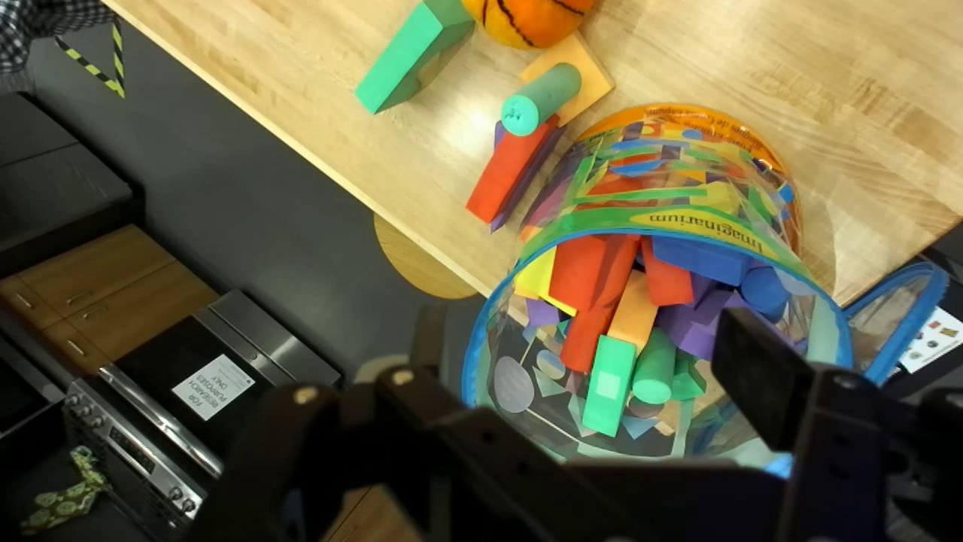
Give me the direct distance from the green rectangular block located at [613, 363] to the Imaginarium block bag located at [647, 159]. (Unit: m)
approx. 0.214 meters

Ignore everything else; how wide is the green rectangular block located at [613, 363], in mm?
approx. 39 millimeters

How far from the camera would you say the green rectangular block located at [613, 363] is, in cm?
approx. 55.8 centimeters

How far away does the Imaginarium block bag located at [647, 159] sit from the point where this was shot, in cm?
approx. 45.3 centimeters

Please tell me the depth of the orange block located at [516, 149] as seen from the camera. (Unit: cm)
approx. 59.8 centimeters

